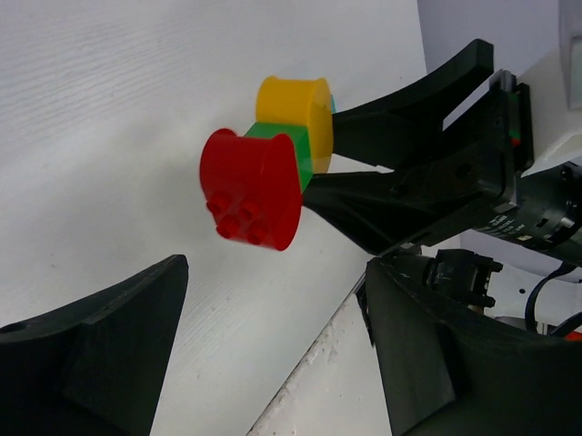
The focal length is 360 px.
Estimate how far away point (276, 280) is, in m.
0.371
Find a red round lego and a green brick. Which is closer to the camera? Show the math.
Red round lego: at (249, 176), depth ≈ 14.7 cm
Green brick: at (264, 129), depth ≈ 18.7 cm
Compare the depths: 14.7 < 18.7
Answer: red round lego
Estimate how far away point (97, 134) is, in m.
0.227
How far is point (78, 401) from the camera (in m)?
0.074
